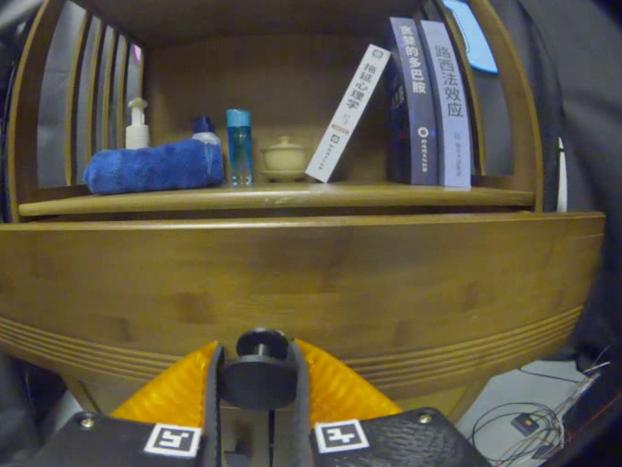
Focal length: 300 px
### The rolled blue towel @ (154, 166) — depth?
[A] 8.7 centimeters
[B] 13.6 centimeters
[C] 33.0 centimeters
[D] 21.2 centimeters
C

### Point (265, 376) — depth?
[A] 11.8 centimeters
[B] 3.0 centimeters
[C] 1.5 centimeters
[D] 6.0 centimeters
A

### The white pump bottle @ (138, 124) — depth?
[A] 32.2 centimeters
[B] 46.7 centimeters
B

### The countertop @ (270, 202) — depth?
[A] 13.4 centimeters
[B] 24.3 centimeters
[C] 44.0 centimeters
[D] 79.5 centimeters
B

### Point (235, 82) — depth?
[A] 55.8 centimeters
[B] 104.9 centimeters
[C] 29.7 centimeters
A

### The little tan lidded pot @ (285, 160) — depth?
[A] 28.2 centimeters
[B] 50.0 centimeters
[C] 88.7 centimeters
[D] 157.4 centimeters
B

